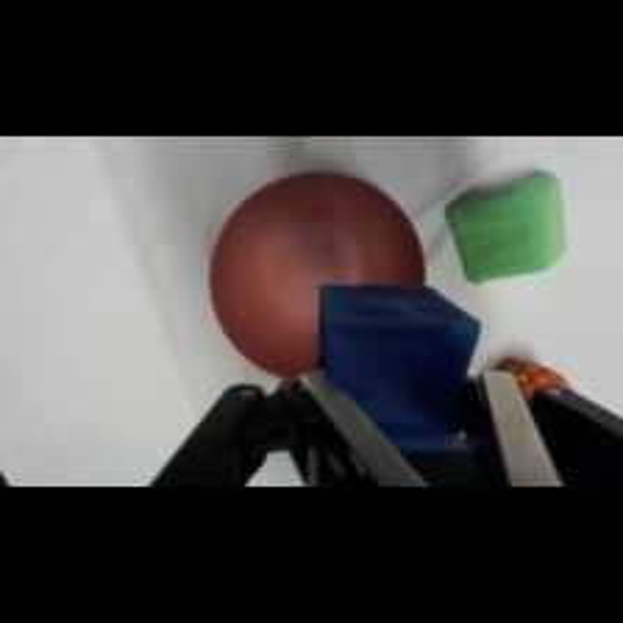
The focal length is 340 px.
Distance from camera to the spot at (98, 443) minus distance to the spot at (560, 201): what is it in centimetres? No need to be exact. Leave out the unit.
7
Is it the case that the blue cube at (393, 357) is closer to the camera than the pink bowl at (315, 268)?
yes
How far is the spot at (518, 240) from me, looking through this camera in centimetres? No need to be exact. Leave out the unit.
29
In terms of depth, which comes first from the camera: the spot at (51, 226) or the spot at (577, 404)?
spot at (577, 404)
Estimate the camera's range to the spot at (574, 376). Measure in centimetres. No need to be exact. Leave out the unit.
37
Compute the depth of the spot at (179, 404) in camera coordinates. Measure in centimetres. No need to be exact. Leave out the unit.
36
